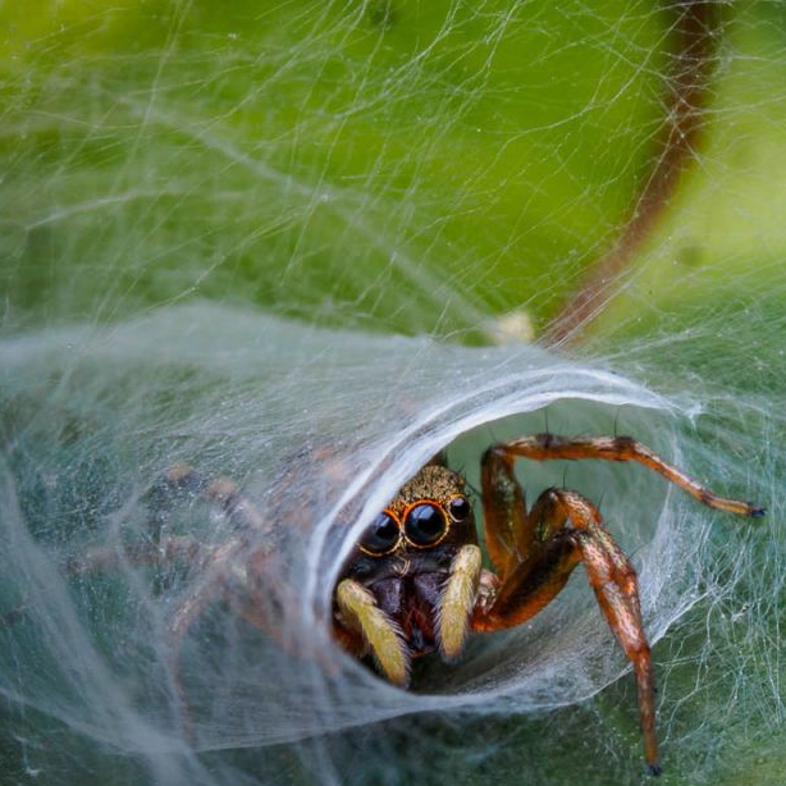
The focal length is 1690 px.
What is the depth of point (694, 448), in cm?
4.2
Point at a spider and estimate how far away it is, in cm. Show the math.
Position in the image: (439, 563)
Endpoints: (154, 553), (762, 512)
Size in pixels = √((762 − 154)² + (553 − 512)²) = 609 px
True size ≈ 1.4 cm
Depth = focal length × true size ÷ size in pixels = 1690 × 1.4 ÷ 609 = 3.9 cm
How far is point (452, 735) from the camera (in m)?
0.036
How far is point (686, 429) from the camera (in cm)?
4.2
